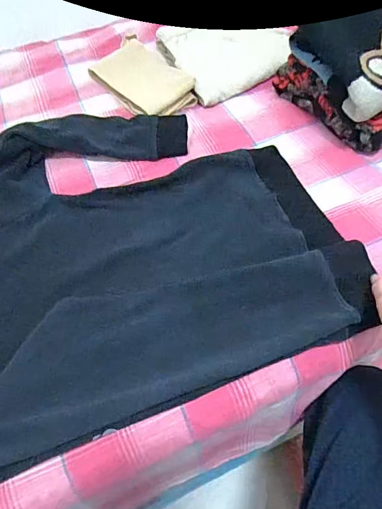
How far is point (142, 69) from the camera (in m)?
0.819
